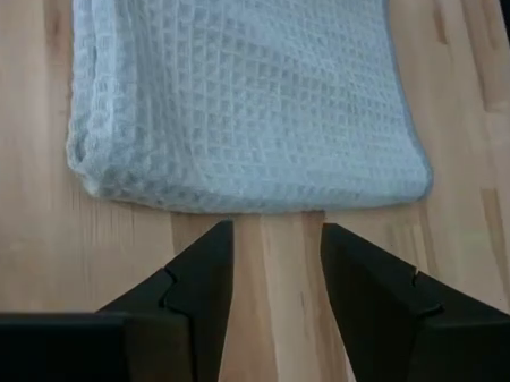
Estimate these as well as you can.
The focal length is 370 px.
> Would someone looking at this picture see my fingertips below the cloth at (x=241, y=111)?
yes
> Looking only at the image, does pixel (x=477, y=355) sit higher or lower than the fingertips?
lower
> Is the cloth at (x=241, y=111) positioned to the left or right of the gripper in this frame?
left
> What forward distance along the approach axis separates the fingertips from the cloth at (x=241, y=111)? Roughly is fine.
9 cm
